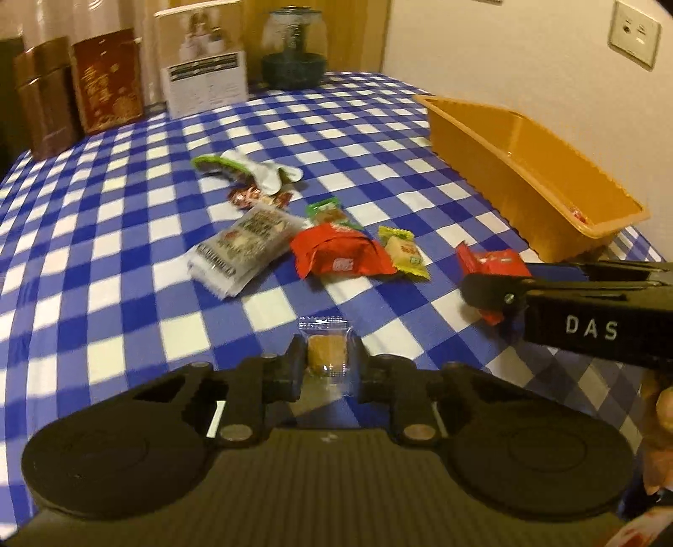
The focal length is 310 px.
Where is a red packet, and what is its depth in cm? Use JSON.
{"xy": [326, 248], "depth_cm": 19.1}
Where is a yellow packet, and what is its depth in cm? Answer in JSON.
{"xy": [398, 242], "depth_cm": 21.3}
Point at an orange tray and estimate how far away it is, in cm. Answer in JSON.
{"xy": [512, 164], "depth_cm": 22.0}
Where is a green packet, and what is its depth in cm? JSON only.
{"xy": [326, 211], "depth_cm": 23.6}
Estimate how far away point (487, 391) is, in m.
0.076
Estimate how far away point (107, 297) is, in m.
0.179
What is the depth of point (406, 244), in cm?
21.5
